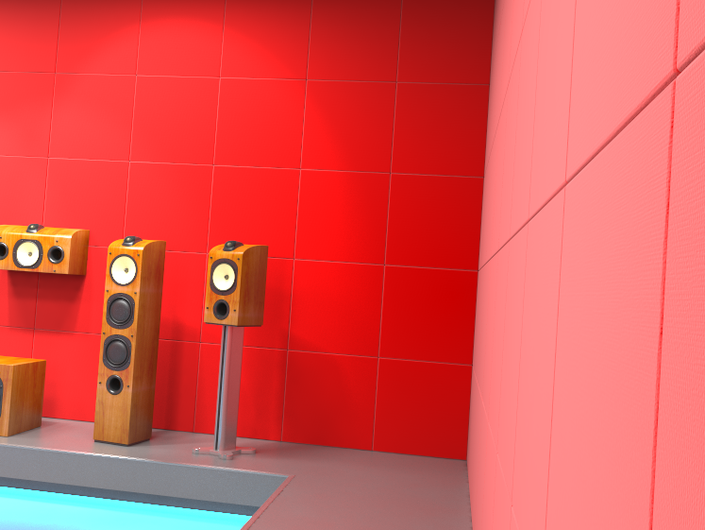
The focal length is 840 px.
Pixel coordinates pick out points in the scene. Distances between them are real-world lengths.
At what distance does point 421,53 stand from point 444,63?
141mm

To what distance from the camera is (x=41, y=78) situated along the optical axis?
4.82m

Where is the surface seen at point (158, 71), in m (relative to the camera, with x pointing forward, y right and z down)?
(4.74, -1.12, -1.11)

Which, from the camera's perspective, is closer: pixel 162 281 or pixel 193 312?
pixel 162 281

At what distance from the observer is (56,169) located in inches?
189

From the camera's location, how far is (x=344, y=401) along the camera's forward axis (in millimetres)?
4543

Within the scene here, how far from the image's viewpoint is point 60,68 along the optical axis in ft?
15.8

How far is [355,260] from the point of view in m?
4.56

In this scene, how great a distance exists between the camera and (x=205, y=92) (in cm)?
470

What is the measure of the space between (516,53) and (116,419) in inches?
112

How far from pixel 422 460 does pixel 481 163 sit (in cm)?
159

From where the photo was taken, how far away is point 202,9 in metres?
4.72

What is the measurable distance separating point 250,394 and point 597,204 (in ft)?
13.1

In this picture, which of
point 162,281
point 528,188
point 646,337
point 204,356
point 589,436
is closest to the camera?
point 646,337

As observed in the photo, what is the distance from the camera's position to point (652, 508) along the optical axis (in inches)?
20.1

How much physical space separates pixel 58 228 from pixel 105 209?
11.0 inches

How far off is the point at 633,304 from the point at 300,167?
410 cm

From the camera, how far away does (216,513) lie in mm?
3973

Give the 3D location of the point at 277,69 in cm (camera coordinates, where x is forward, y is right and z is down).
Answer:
(465, -42, -109)

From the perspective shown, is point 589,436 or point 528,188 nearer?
point 589,436

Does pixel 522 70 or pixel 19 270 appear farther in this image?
pixel 19 270

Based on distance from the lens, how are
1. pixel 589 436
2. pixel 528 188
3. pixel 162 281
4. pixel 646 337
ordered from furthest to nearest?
pixel 162 281 > pixel 528 188 > pixel 589 436 > pixel 646 337

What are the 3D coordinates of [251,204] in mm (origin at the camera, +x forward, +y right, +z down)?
(4642, -564, -337)
